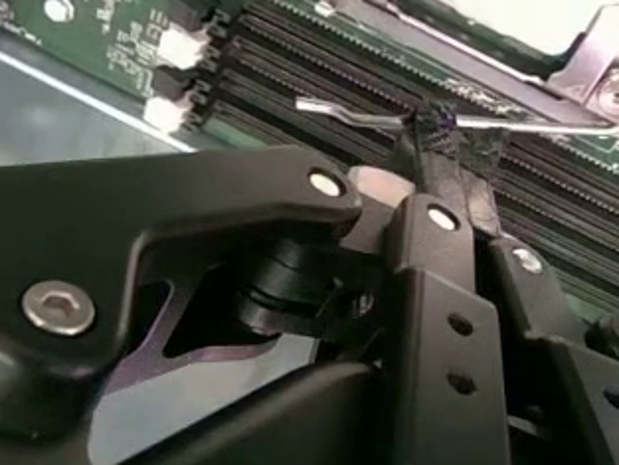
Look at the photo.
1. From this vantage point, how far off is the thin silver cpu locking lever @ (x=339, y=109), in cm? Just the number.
19.5
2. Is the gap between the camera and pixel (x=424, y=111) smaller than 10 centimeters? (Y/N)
N
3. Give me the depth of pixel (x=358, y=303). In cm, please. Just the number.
11.3
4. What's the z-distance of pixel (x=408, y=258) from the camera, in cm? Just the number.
10.5
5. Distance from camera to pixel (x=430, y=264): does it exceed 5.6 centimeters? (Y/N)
Y
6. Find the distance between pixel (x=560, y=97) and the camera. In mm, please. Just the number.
175
